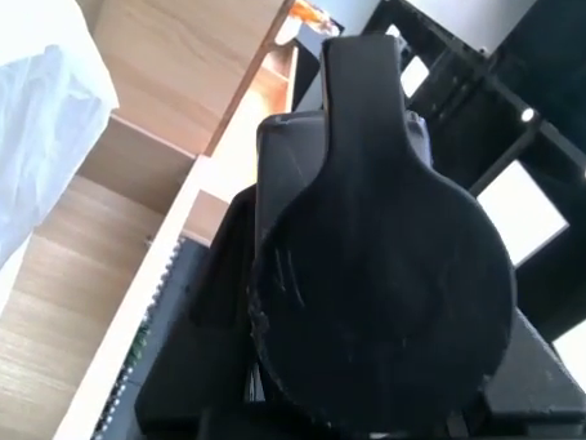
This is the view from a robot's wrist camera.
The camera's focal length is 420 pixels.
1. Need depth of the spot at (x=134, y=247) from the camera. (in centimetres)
Roughly 70.5 centimetres.
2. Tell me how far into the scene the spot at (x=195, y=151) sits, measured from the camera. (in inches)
30.1 inches.
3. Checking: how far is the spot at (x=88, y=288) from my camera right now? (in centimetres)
60.3 centimetres from the camera.
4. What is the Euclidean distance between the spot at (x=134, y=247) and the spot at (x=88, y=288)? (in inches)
approx 4.7 inches
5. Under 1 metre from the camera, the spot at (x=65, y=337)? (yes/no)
Yes
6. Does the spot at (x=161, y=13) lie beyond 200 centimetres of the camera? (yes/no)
No
